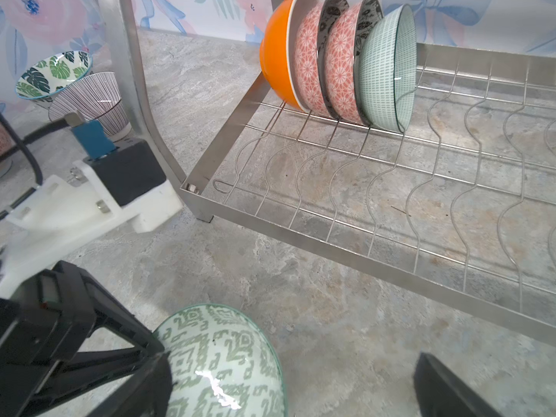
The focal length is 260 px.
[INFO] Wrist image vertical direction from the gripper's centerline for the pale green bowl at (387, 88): Up
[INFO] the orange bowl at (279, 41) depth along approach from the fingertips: 0.250m
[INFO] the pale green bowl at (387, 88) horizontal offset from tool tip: Right 0.090m
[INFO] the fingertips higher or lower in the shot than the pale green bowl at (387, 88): Lower
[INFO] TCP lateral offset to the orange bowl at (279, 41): Left 0.011m
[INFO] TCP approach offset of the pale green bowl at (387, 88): 0.203m
